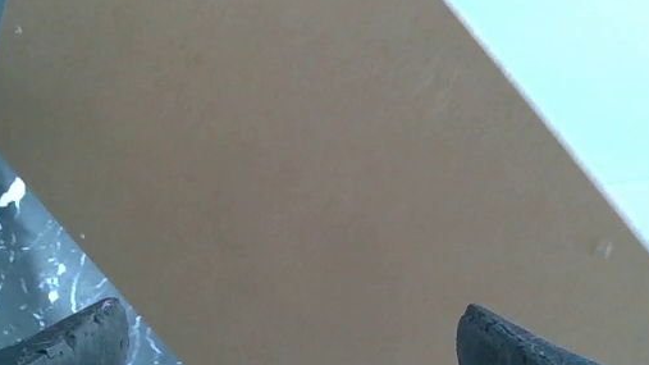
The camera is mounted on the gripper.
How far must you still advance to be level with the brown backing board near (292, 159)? 4.3 in
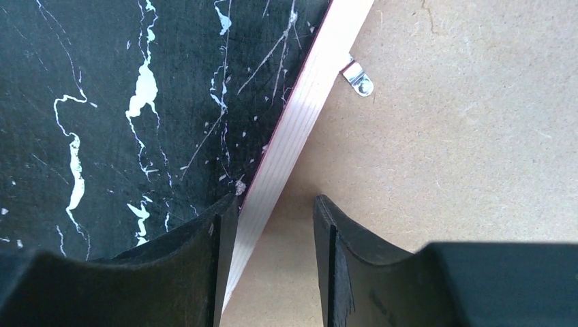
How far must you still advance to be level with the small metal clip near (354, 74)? 1.2 in
